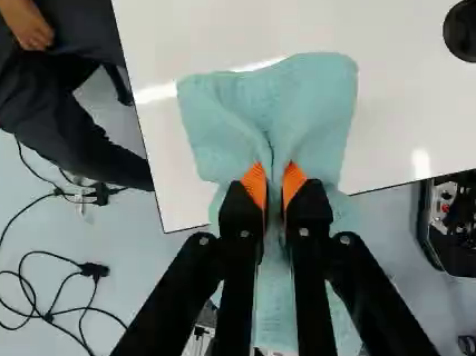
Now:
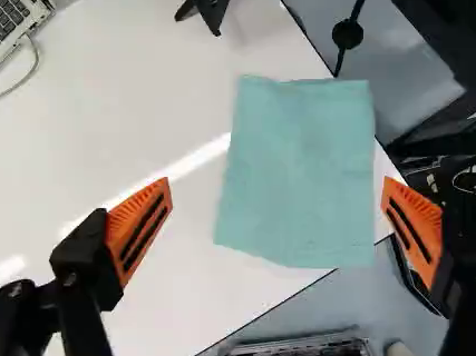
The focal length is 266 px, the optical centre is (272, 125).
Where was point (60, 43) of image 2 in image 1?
out of view
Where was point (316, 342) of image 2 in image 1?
hidden
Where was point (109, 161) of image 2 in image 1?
[288, 6]
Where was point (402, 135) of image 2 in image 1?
hidden
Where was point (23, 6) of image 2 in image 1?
out of view
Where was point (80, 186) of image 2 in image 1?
[253, 21]
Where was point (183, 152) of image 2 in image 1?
[364, 19]
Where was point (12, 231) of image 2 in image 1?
[176, 45]
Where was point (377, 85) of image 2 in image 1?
hidden
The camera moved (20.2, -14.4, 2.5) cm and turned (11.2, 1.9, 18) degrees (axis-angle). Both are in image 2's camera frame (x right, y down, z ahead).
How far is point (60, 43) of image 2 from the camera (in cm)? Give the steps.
In image 1: out of view, so can't triangulate
Depth by eye ≈ 41.7 cm
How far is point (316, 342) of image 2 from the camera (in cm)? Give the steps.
In image 1: hidden, so can't triangulate
Depth by eye ≈ 100.3 cm
